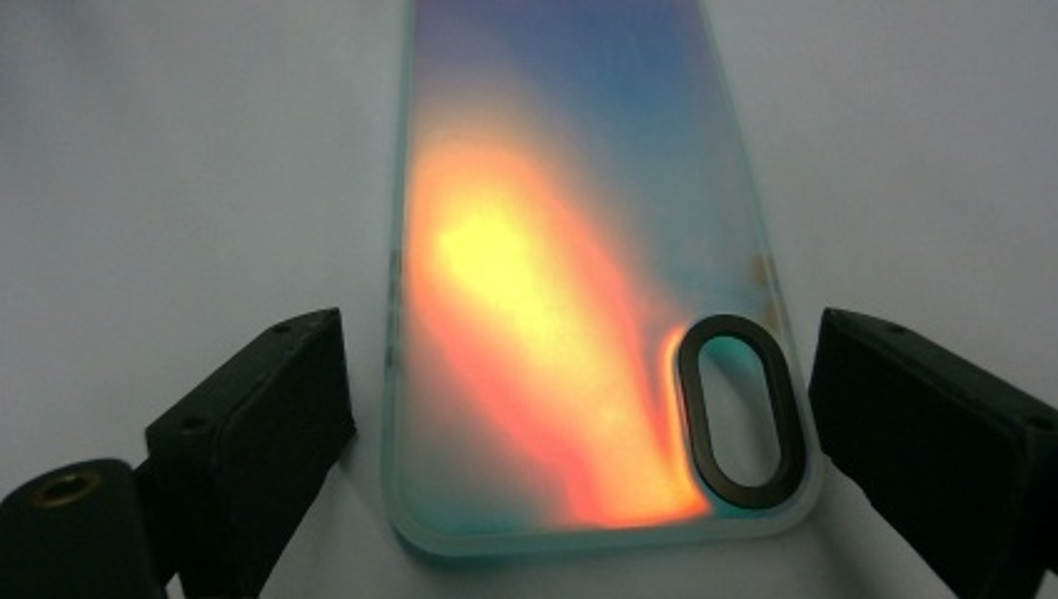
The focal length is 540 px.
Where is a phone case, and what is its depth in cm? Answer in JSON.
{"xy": [590, 378], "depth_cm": 10.7}
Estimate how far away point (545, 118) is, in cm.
13.3
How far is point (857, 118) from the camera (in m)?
0.135
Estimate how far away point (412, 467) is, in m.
0.099
